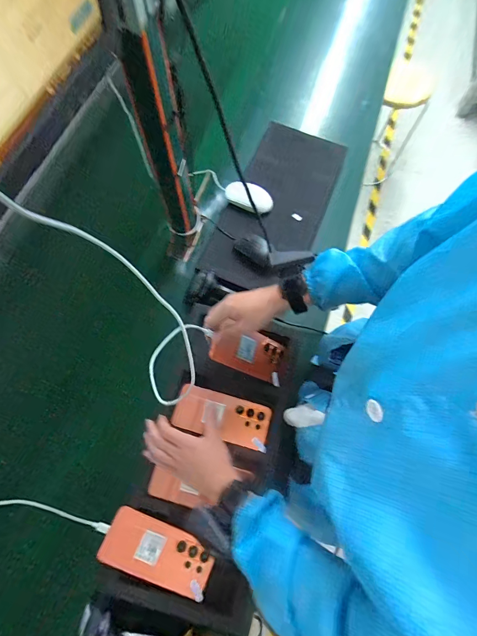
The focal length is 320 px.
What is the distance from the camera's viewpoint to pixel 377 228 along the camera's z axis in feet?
5.75

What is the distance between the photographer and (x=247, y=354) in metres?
0.56

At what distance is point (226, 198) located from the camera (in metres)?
0.77

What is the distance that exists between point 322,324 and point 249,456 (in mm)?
312

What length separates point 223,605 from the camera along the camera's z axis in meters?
0.49

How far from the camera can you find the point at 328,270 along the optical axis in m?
0.45

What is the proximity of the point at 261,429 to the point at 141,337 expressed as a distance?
0.886ft

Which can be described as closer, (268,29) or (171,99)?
(171,99)

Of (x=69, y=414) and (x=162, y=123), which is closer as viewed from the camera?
(x=162, y=123)

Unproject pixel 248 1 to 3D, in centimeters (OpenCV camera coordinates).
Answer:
(2.4, -77.3, 77.7)

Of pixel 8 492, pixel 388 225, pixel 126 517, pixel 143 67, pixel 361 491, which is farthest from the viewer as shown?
pixel 388 225

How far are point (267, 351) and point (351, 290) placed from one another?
211 mm

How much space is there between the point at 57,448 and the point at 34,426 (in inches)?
1.90

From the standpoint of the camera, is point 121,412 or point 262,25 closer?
point 121,412

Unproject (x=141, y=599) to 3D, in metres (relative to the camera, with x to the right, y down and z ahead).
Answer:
(-0.143, 0.416, 0.469)

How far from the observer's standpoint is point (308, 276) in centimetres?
45.4

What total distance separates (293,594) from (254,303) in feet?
1.13

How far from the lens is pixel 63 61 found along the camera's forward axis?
273 mm

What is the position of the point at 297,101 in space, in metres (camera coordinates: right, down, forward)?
(0.243, -0.894, 1.313)

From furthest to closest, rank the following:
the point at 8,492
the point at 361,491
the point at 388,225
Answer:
the point at 388,225 → the point at 8,492 → the point at 361,491

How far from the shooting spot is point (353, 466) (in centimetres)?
29.6

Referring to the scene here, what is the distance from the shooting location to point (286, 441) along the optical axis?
569mm

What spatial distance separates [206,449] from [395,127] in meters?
2.05
